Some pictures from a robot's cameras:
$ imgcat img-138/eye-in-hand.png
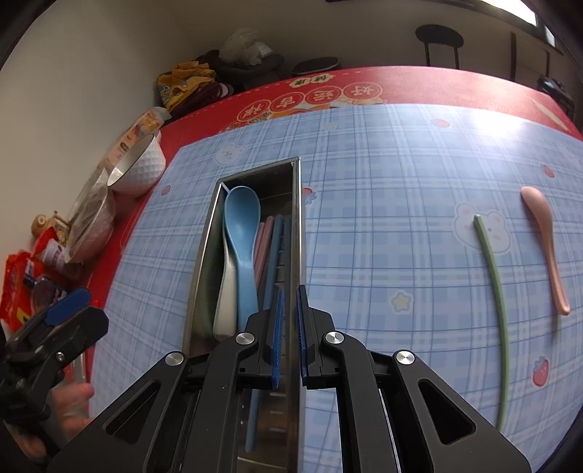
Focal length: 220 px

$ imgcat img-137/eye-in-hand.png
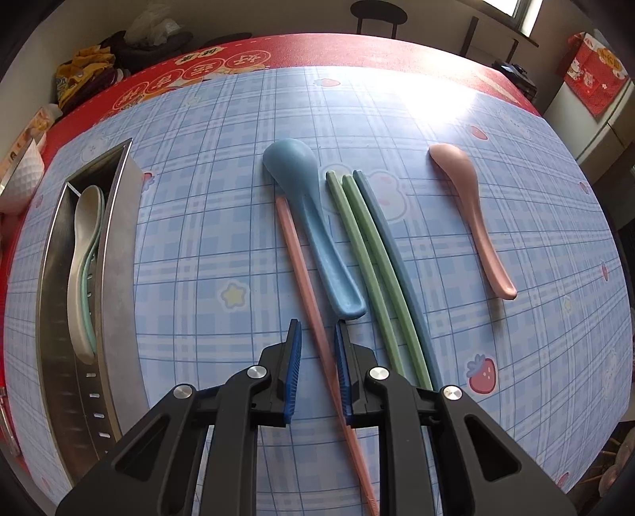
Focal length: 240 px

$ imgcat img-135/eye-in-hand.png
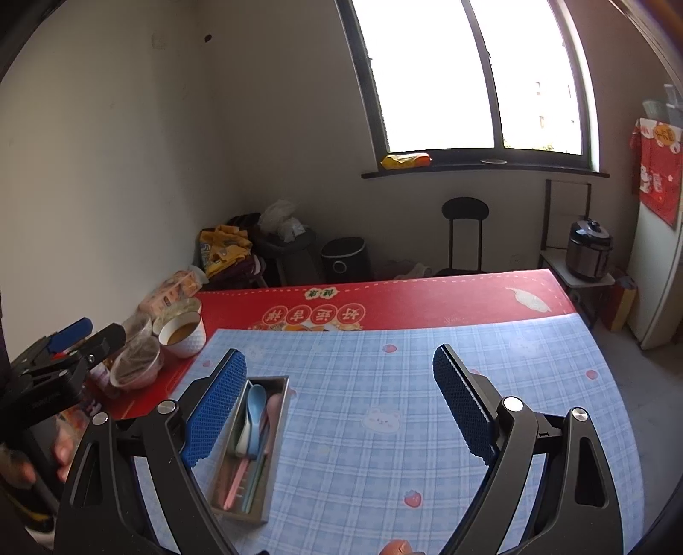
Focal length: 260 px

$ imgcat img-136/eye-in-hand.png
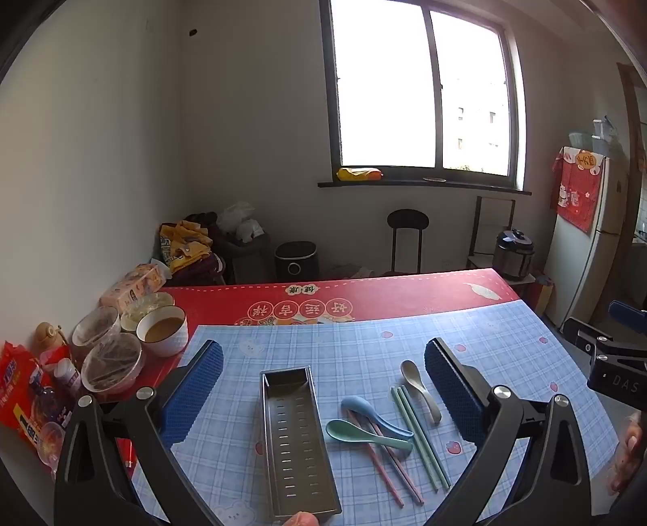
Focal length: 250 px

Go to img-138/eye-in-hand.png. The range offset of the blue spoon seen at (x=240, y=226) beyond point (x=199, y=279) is 3.4 centimeters.
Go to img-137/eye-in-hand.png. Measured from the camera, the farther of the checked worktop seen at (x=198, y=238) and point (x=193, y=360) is the checked worktop seen at (x=198, y=238).
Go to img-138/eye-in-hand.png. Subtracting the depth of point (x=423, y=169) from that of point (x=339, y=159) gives 4.6 centimeters.
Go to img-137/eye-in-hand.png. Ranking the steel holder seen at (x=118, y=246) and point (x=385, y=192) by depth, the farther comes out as point (x=385, y=192).
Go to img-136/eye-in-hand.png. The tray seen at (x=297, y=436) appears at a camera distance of 34.9 centimeters.
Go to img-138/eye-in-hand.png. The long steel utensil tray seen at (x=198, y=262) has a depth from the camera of 18.5 centimeters.
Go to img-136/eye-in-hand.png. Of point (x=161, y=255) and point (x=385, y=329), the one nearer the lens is point (x=385, y=329).
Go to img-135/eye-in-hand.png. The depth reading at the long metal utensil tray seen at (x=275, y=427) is 37.8 centimeters.
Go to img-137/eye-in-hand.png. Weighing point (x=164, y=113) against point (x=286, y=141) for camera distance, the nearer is point (x=286, y=141).
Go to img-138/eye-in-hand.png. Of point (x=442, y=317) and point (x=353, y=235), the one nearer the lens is point (x=442, y=317).
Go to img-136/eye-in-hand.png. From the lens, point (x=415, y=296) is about 68.5 centimeters away.
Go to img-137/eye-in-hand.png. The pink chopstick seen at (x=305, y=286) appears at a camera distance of 13.4 centimeters.
